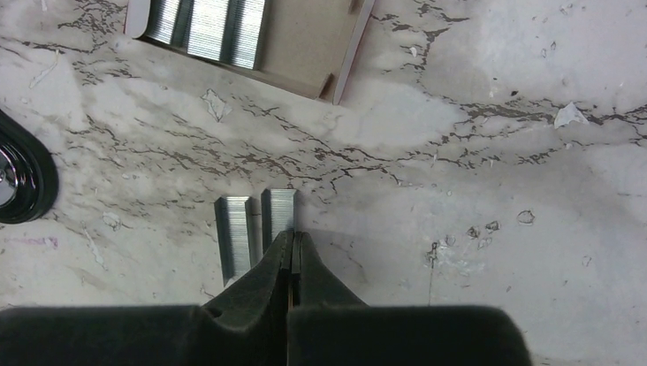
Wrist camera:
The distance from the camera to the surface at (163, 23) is 12.7 centimetres.
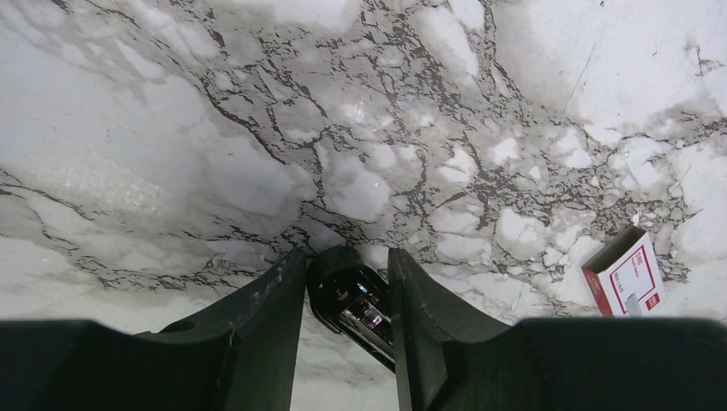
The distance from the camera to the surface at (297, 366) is 17.3 centimetres.
